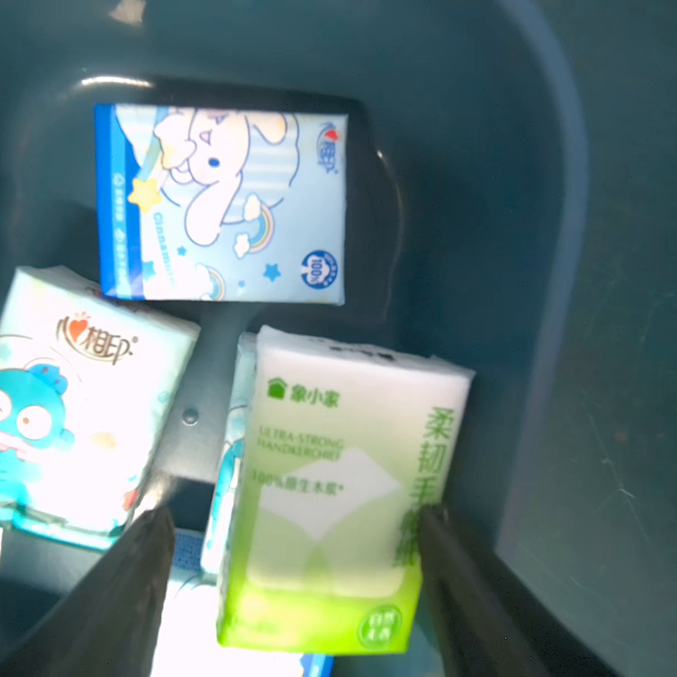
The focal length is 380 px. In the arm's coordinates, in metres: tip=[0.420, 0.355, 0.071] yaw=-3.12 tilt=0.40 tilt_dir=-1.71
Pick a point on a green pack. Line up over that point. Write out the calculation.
Green pack: pixel (336, 467)
Going straight down, the gripper lands at: (303, 549)
Error right in the picture ~ 0.007 m
Error up in the picture ~ 0.021 m
Picture right, in the arm's axes = (cos(yaw), sin(yaw)) = (cos(-3.12), sin(-3.12)) = (-1.000, -0.022)
Picture up, in the arm's axes = (-sin(yaw), cos(yaw)) = (0.022, -1.000)
Move = error right * picture right + error up * picture up = 0.007 * (-1.000, -0.022) + 0.021 * (0.022, -1.000) = (-0.007, -0.021) m
New position = tip + move = (0.420, 0.355) + (-0.007, -0.021) = (0.413, 0.334) m
Length of the move = sqrt((-0.007)**2 + (-0.021)**2) = 0.022 m
Lined up already (within 0.02 m)? 0.022 >= 0.02, so no
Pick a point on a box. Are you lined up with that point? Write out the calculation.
Box: pixel (554, 234)
Going straight down, the gripper lands at: (303, 549)
Error right in the picture ~ 0.055 m
Error up in the picture ~ 0.071 m
Picture right, in the arm's axes = (cos(yaw), sin(yaw)) = (cos(-3.12), sin(-3.12)) = (-1.000, -0.022)
Picture up, in the arm's axes = (-sin(yaw), cos(yaw)) = (0.022, -1.000)
Move = error right * picture right + error up * picture up = 0.055 * (-1.000, -0.022) + 0.071 * (0.022, -1.000) = (-0.053, -0.072) m
New position = tip + move = (0.420, 0.355) + (-0.053, -0.072) = (0.367, 0.283) m
Length of the move = sqrt((-0.053)**2 + (-0.072)**2) = 0.089 m
Lined up (within 0.02 m)? 0.089 >= 0.02, so no
